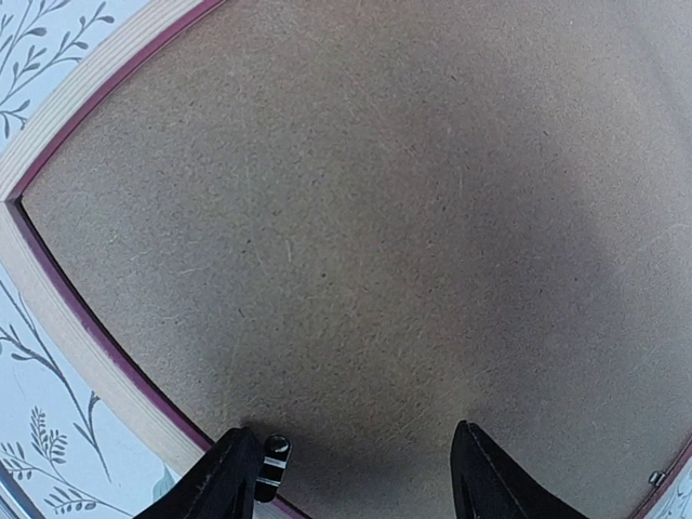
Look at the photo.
Input: does the camera sit more than 200 mm from the point at [426, 244]
Reply YES or NO.
Output: NO
Input: If I'm looking through this camera, how far away is the clip at [275, 450]? Answer in a sentence.
Output: It's roughly 98 mm from the lens.
Input: Tell me the distance between the clip at [275, 450] and the point at [107, 56]. Tell me briefly.
Output: Somewhere around 130 mm.
Input: Depth of the point at [528, 36] from the viewer? Tell me briefly.
Output: 105 mm from the camera.
